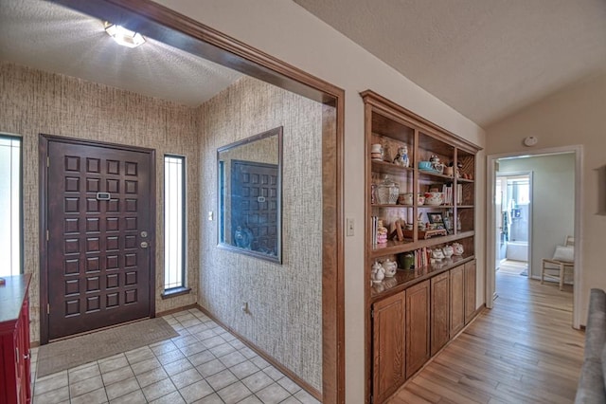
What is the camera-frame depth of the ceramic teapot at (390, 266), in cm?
241.0
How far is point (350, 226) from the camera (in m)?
1.75
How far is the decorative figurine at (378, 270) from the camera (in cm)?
224.0
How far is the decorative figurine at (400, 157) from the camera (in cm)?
239.3
